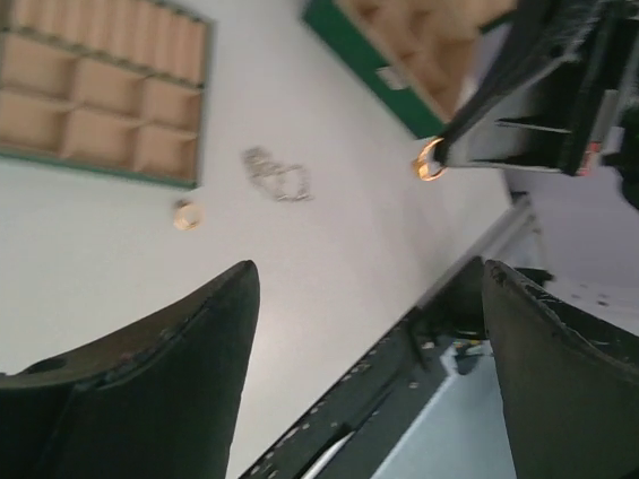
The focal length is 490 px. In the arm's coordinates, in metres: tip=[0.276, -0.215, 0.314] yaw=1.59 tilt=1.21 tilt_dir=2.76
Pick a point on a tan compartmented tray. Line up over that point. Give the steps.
Tan compartmented tray: at (63, 84)
Going straight down, the gripper lands at: (77, 280)
Offset right in the picture ≈ -0.024 m
Offset up in the picture ≈ 0.143 m
Picture right, in the arm's axes = (cos(yaw), sin(yaw)) = (cos(1.59), sin(1.59)) = (-0.019, 1.000)
Picture up, in the arm's axes = (-sin(yaw), cos(yaw)) = (-1.000, -0.019)
Move = offset right · picture right + offset up · picture up = -0.024 · (-0.019, 1.000) + 0.143 · (-1.000, -0.019) = (-0.143, -0.027) m
New position = tip + move = (0.276, -0.215) + (-0.143, -0.027) = (0.133, -0.242) m
Length of the move = √((-0.143)² + (-0.027)²) = 0.146 m
Lined up to begin with (within 0.02 m)? 0.146 ≥ 0.02, so no
